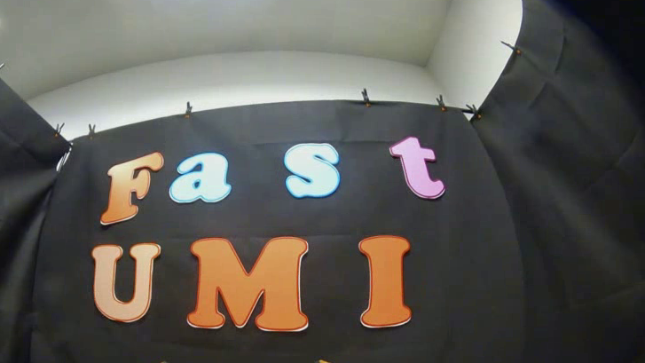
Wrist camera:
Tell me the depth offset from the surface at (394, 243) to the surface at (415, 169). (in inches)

around 7.0in

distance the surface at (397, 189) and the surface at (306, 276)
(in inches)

around 18.3in

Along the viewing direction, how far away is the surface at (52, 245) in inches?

around 30.8in

